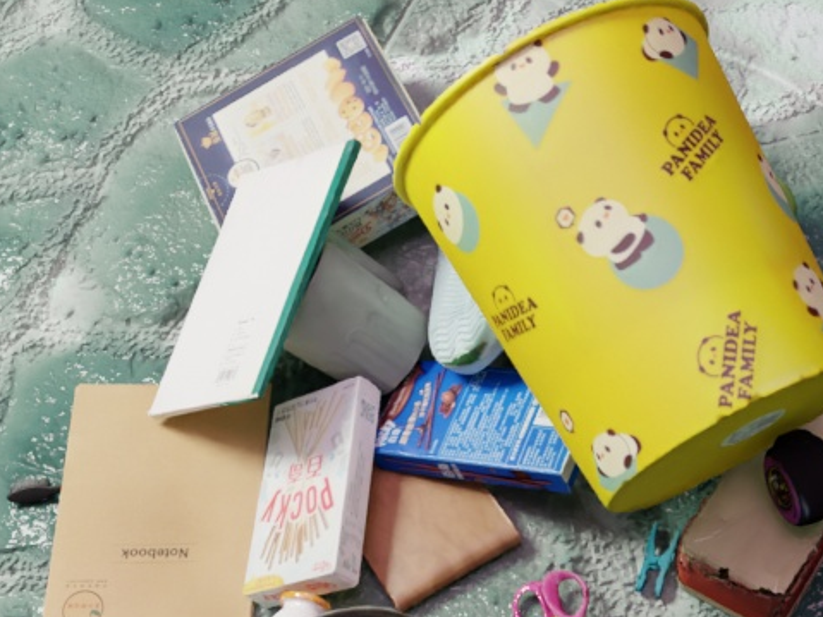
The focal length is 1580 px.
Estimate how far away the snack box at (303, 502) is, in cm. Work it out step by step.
Opposite edges: (336, 383), (312, 594)
Actual span: about 15.0 cm
Span in pixels = sqrt((336 - 312)^2 + (594 - 383)^2) = 212 px
Depth = focal length * actual span / span in pixels = 1580 * 15.0 / 212 = 111.8 cm
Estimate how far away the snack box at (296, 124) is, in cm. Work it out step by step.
Opposite edges: (213, 220), (412, 102)
Actual span: about 18.4 cm
Span in pixels = sqrt((412 - 213)^2 + (220 - 102)^2) = 231 px
Depth = focal length * actual span / span in pixels = 1580 * 18.4 / 231 = 125.9 cm
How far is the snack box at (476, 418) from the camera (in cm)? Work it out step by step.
Opposite edges: (375, 445), (576, 466)
Actual span: about 14.3 cm
Span in pixels = sqrt((576 - 375)^2 + (466 - 445)^2) = 202 px
Depth = focal length * actual span / span in pixels = 1580 * 14.3 / 202 = 111.9 cm
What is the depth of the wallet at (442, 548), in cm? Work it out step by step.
Opposite edges: (367, 564), (490, 492)
Actual span: about 10.1 cm
Span in pixels = sqrt((490 - 367)^2 + (564 - 492)^2) = 143 px
Depth = focal length * actual span / span in pixels = 1580 * 10.1 / 143 = 111.6 cm
